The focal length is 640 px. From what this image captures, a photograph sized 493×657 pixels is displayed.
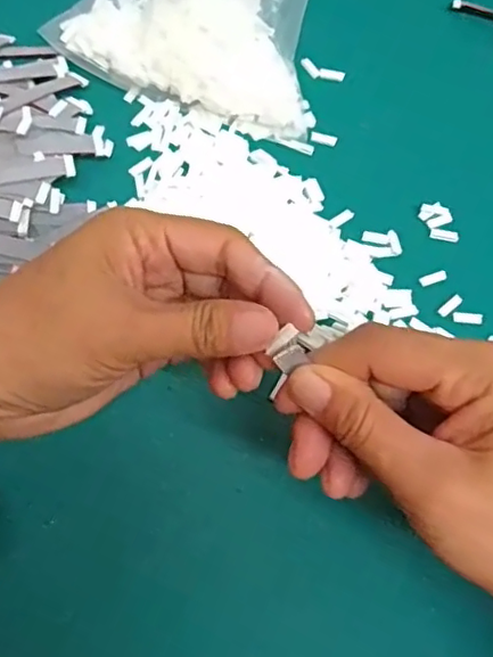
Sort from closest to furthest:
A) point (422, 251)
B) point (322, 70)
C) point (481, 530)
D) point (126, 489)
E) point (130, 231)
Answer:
1. point (481, 530)
2. point (130, 231)
3. point (126, 489)
4. point (422, 251)
5. point (322, 70)

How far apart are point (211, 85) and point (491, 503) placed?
0.794 ft

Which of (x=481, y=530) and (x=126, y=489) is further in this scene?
(x=126, y=489)

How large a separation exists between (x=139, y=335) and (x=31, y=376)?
3.8cm

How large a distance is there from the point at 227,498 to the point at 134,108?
214 mm

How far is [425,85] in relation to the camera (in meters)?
0.378

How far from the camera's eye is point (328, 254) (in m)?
0.320

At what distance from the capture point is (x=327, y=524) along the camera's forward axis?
30.0 centimetres

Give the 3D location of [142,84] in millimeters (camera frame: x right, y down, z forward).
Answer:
(-58, -136, 346)

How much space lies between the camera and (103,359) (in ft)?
0.681

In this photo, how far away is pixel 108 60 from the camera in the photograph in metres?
0.344

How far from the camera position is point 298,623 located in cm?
29.3

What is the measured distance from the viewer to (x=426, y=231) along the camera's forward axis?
336mm

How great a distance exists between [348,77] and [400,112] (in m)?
0.037

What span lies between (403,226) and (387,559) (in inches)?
6.40

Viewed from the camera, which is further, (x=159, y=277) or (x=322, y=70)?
(x=322, y=70)

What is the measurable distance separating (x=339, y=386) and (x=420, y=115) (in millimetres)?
221

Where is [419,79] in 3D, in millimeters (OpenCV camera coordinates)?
(104, -150, 380)

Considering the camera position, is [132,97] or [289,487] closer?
[289,487]

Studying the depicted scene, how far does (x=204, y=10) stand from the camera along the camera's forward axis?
14.10 inches

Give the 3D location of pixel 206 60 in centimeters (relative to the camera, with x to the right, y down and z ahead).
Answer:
(-2.2, -14.5, 33.7)

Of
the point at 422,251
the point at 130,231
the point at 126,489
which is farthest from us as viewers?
the point at 422,251

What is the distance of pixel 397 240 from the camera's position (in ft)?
1.086
